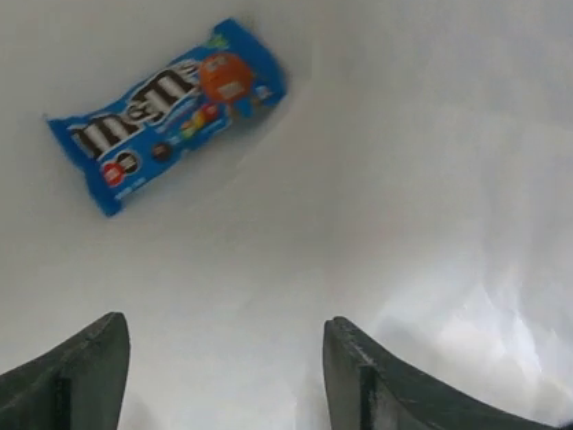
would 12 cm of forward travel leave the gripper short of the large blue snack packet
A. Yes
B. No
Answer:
A. Yes
